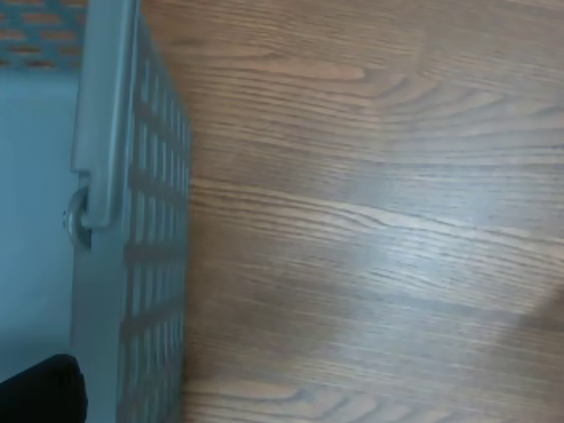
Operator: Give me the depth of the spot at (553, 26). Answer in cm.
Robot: 45.0 cm
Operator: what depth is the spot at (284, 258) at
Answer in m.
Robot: 0.455 m
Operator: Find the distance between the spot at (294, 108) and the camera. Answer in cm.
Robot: 46.2 cm
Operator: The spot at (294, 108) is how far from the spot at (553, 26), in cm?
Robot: 25.3 cm
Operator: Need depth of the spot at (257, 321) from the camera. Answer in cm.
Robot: 45.4 cm
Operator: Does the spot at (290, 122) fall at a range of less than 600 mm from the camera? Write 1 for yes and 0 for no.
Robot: 1
